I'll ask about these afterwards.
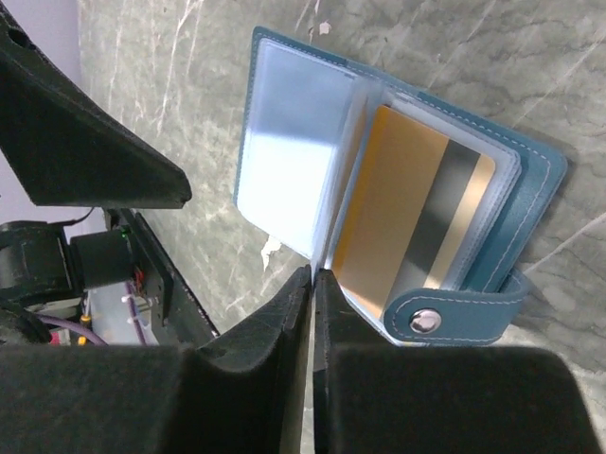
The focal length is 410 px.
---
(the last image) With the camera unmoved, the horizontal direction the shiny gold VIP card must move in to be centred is left.
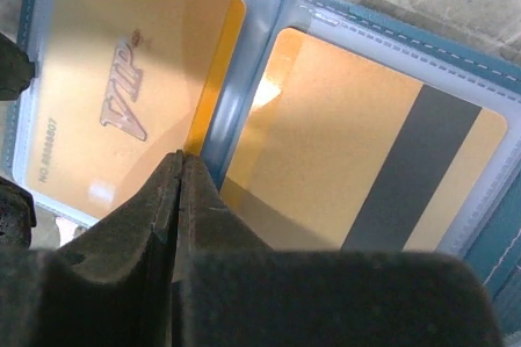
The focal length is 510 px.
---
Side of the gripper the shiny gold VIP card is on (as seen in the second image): right
